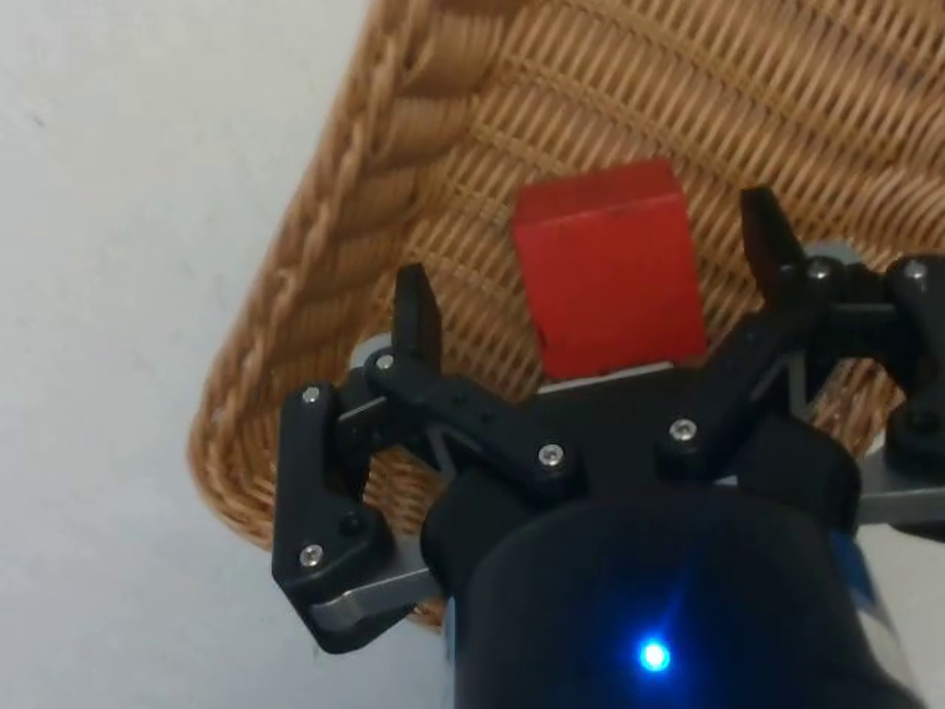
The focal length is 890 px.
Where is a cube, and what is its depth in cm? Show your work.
Pixel: (609, 266)
Endpoints: (526, 289), (694, 255)
Size in the image = √((694 − 526)² + (289 − 255)²) = 171 px
Physical size ≈ 4.9 cm
Distance from the camera = focal length × physical size / size in the image = 890 × 4.9 / 171 = 25.5 cm
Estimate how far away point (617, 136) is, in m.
0.297
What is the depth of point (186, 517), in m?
0.388
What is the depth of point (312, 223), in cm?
26.8
